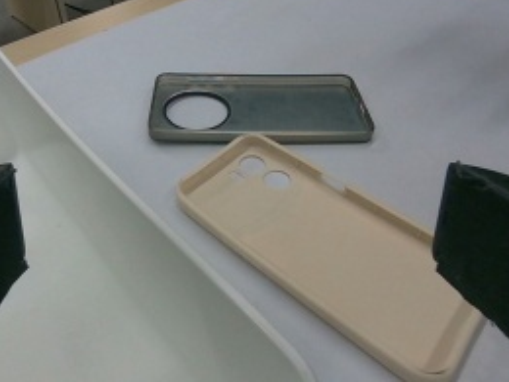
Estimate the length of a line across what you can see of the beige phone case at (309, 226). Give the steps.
Real size ~ 17.1 cm
Opposite edges: (216, 156), (470, 346)
Apparent size = sqrt((470 - 216)**2 + (346 - 156)**2) = 317 px
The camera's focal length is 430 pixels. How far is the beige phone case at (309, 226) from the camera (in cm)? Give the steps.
Distance from the camera = focal length * real size / apparent size = 430 * 17.1 / 317 = 23.2 cm
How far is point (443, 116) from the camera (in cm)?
32.9
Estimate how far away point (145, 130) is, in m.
0.330
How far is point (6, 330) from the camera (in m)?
0.209
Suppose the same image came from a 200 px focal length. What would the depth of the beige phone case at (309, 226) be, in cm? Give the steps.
Distance from the camera = focal length * real size / apparent size = 200 * 17.1 / 317 = 10.8 cm
